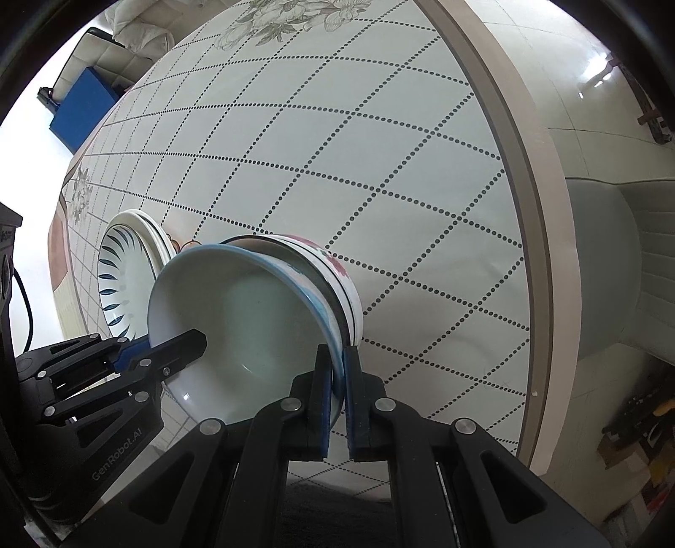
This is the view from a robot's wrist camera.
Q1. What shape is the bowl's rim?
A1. round

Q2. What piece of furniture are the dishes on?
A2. table

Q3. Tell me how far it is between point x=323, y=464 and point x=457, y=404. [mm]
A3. 169 mm.

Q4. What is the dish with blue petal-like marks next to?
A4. It is next to the bowl held by the gripper.

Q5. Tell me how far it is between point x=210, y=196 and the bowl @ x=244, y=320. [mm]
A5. 134 mm.

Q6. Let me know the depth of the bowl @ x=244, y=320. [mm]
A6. 166 mm.

